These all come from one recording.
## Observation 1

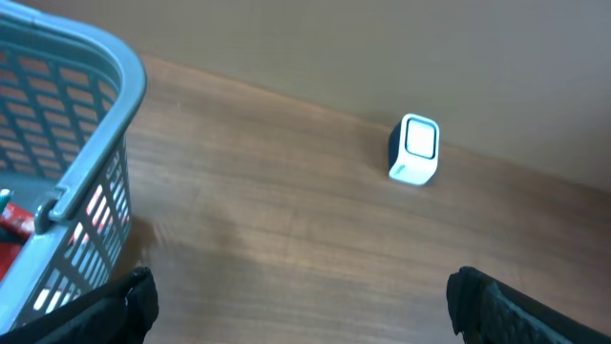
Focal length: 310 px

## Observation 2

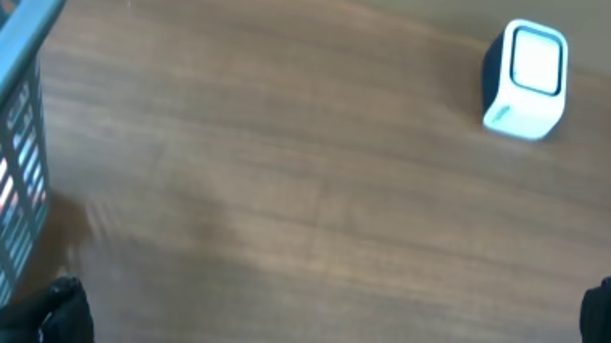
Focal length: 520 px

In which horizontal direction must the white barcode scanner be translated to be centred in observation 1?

Left.

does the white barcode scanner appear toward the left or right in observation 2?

Right.

